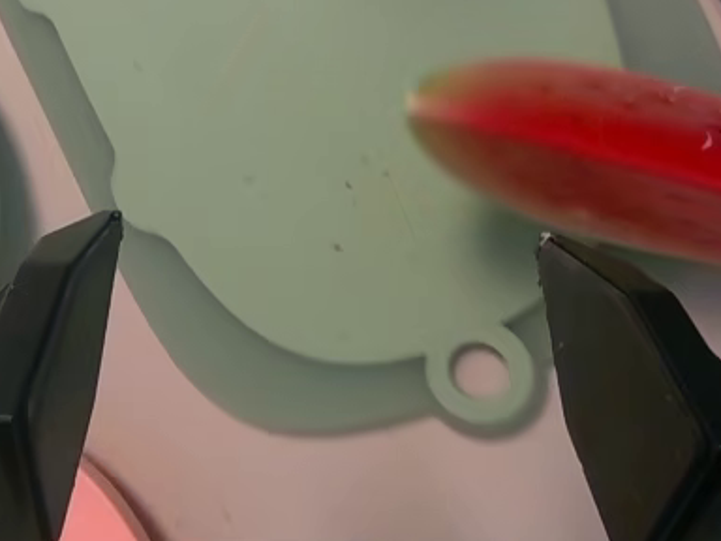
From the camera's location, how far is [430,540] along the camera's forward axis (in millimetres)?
274

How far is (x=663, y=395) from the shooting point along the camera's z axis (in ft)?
0.303

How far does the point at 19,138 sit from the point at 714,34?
256 millimetres

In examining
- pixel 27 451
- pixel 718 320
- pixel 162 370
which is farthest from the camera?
pixel 162 370

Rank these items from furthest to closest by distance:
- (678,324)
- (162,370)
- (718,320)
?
(162,370), (718,320), (678,324)

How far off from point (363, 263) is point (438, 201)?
3.4 centimetres

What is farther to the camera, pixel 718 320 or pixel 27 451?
pixel 718 320

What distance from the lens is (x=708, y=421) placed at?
86 millimetres

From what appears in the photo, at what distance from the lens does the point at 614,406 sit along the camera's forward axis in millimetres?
104

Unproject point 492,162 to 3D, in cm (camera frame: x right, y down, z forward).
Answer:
(3.2, -2.7, 18.7)

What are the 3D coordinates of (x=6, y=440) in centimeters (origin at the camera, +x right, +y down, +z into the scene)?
(-3.8, 1.8, 7.7)

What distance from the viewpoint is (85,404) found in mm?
104

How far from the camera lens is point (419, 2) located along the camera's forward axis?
0.807 ft

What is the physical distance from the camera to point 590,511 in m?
0.258

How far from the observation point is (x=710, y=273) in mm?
237

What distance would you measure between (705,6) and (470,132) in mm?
97

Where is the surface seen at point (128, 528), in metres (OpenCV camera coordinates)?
(-0.090, 0.100, 0.285)

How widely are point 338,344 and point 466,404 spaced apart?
0.048m

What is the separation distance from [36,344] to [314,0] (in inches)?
7.89

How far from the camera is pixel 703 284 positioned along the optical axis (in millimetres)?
238

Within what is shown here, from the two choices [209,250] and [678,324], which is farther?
[209,250]

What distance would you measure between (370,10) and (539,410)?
0.146 m

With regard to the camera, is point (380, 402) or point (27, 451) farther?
point (380, 402)
